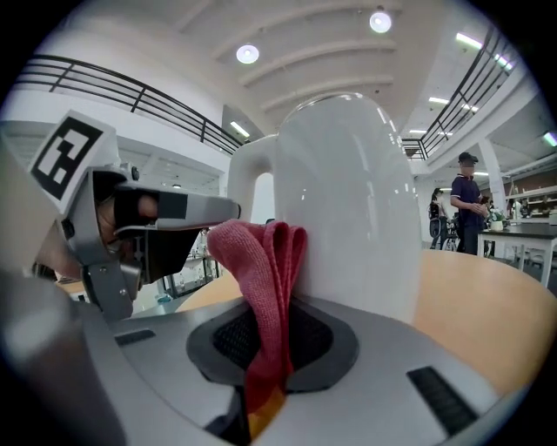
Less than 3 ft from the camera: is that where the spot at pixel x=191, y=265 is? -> Nope
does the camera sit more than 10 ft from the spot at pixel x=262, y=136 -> Yep
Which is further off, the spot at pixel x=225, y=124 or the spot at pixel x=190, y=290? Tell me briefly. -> the spot at pixel x=225, y=124
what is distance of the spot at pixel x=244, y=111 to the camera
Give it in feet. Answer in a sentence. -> The camera is 12.2 ft from the spot at pixel x=244, y=111.
